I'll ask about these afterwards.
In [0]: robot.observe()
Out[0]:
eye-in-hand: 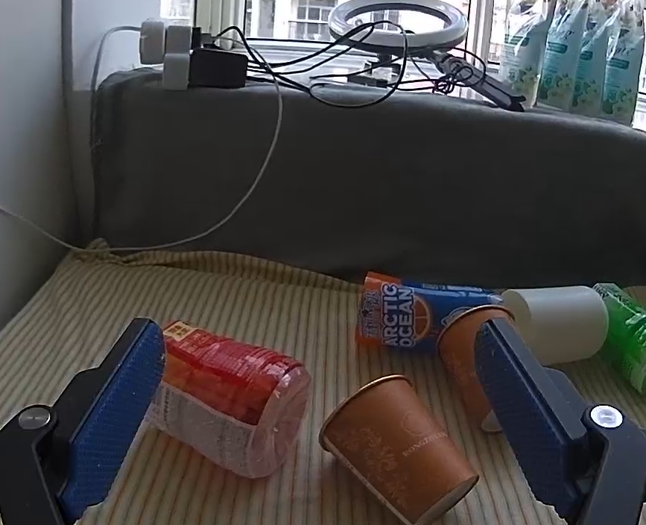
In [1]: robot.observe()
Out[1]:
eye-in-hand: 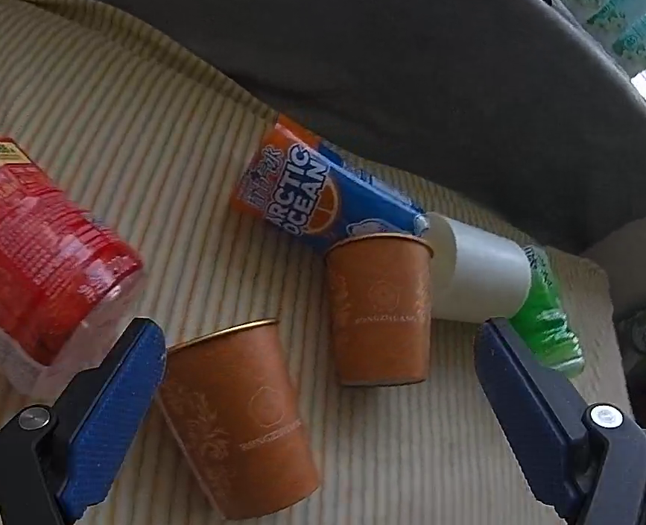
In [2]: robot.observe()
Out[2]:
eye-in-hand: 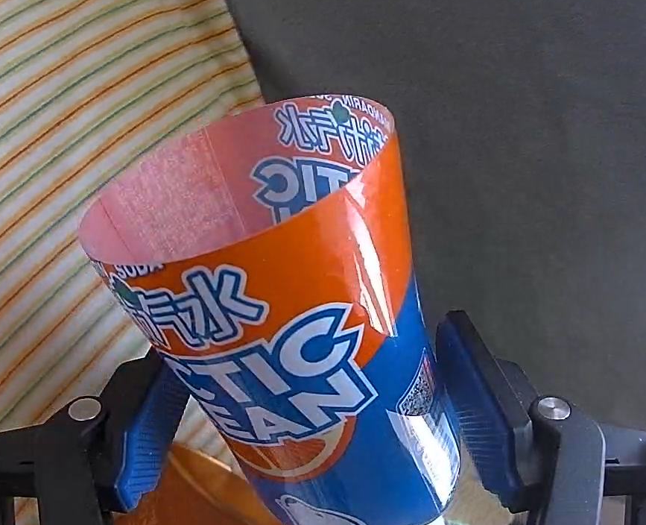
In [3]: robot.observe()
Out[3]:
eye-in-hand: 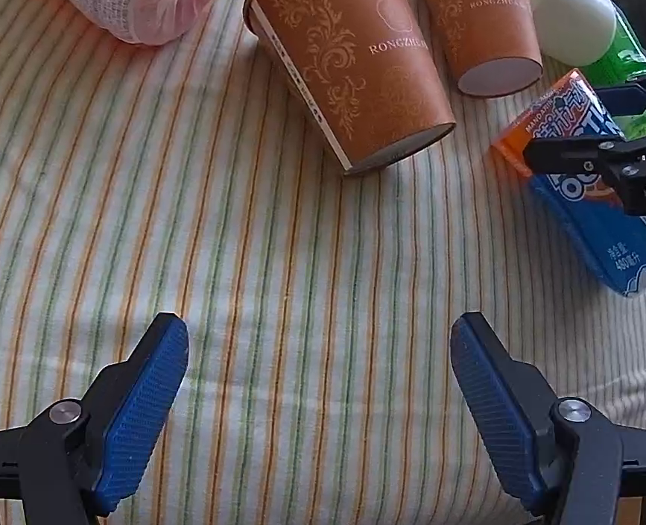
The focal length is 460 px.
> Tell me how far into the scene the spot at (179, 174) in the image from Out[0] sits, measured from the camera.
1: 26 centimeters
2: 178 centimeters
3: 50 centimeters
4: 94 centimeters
3
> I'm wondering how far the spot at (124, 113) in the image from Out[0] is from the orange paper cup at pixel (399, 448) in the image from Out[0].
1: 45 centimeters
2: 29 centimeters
1
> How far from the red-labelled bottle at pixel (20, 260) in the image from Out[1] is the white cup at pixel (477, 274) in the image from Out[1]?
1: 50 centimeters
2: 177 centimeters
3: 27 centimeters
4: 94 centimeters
3
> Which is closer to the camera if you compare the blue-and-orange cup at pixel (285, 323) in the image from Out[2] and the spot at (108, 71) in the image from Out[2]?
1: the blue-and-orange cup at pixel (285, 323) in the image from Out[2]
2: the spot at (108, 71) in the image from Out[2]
1
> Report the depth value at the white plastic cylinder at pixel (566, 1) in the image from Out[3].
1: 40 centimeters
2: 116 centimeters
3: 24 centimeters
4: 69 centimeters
3
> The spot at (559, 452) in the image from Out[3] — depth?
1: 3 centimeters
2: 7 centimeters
2
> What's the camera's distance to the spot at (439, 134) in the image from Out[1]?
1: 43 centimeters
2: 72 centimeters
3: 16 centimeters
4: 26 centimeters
1
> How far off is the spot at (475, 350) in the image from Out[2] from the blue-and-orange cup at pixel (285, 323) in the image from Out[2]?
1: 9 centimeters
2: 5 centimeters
2
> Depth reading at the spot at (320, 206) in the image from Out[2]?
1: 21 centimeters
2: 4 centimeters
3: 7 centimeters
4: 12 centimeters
3
